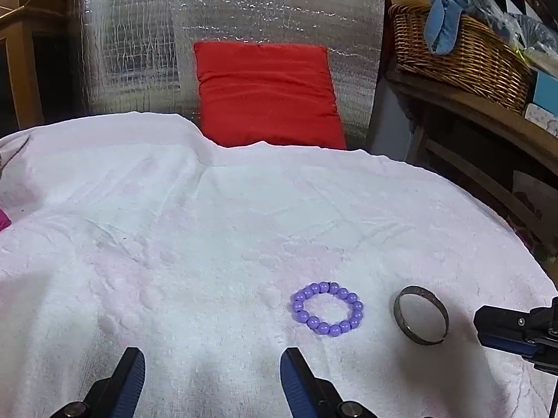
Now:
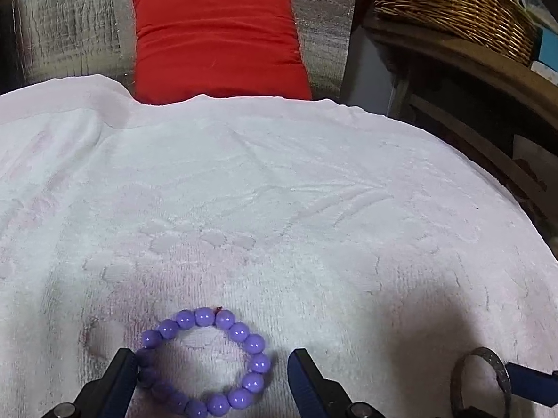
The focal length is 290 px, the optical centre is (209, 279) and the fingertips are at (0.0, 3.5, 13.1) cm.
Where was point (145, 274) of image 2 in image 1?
[289, 263]
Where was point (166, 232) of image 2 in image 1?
[289, 242]
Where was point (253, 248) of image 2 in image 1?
[344, 253]
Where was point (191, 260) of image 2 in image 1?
[313, 257]
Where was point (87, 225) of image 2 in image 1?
[230, 234]
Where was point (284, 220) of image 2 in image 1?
[356, 239]
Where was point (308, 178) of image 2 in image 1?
[362, 215]
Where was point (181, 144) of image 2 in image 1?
[269, 185]
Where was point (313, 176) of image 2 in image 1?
[365, 214]
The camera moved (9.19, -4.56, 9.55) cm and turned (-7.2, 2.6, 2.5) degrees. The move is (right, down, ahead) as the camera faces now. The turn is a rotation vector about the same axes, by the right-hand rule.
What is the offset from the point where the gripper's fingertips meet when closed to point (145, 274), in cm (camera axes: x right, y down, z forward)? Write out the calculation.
Same point in image 1: (289, 263)
Lens distortion: small
Without the rotation = (289, 263) rotated by (7.2, -2.6, -2.5) degrees = (275, 223)
Shift in x = 275 - 145 = 130 px
Pixels from centre = 275 - 209 = 66 px
Depth = (focal length · move right - pixels from centre · move ahead) / shift = (290 · 9.19 - 66 · 9.55) / 130 = (2665.1 - 630.3) / 130 = 2034.8 / 130 = 15.7 cm
Right of the camera = (x - centre x) · depth / focal length = (145 - 209) · 15.7 / 290 = -3.5 cm
Down from the camera = (y - centre y) · depth / focal length = (274 - 279) · 15.7 / 290 = -0.3 cm
Offset = (right, down, depth) - fingertips = (-3.5, -0.3, 15.7) - (0.0, 3.5, 13.1) = (-3.5, -3.8, 2.6) cm
Would closing now pinch that exact spot? no
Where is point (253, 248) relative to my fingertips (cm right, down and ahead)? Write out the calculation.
Same point in image 1: (344, 253)
Lens distortion: too large to triangulate
Estimated depth ≈ 16.4 cm
Right of the camera = (x - centre x) · depth / focal length = (253 - 209) · 16.4 / 290 = 2.5 cm
Down from the camera = (y - centre y) · depth / focal length = (248 - 279) · 16.4 / 290 = -1.8 cm
Offset = (right, down, depth) - fingertips = (2.5, -1.8, 16.4) - (0.0, 3.5, 13.1) = (2.5, -5.3, 3.3) cm
Would closing now pinch that exact spot? no
